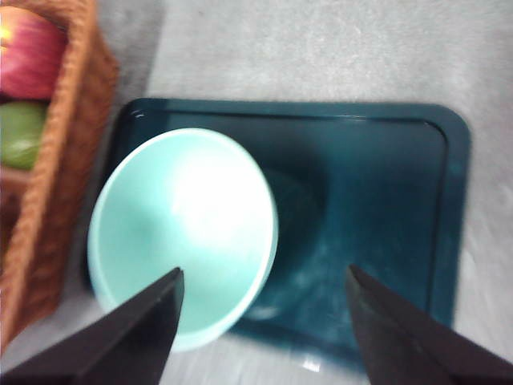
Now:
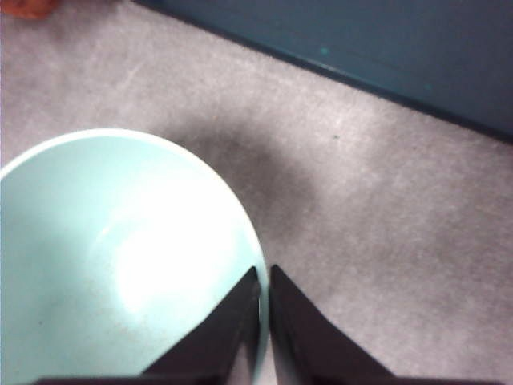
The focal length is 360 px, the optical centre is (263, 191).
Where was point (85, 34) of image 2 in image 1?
[80, 320]
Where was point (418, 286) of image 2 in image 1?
out of view
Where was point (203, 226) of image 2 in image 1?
out of view
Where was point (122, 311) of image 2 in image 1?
out of view
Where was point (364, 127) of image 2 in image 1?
[257, 366]
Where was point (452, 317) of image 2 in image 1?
out of view
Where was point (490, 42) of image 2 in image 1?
[318, 294]
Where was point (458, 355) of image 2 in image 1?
out of view
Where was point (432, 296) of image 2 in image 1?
out of view
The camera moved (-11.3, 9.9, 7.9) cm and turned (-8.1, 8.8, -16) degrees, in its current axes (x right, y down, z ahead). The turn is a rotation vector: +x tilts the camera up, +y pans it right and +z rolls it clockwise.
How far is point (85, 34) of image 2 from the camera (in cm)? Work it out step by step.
Same point in image 1: (80, 320)
Lens distortion: small
Corrected for the turn = (80, 320) rotated by (8.1, -8.8, 16) degrees = (-13, 209)
Parallax in y = 209 - 34 = 175 px
Pixels from centre = 209 - 191 = 18 px
Depth = (focal length * move down - pixels from centre * move ahead) / parallax = (360 * 9.9 - 18 * 7.9) / 175 = (3564 - 142.2) / 175 = 3421.8 / 175 = 19.6 cm
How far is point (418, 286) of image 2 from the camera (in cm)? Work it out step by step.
Same point in image 1: out of view, so can't triangulate
Depth ~ 15.3 cm
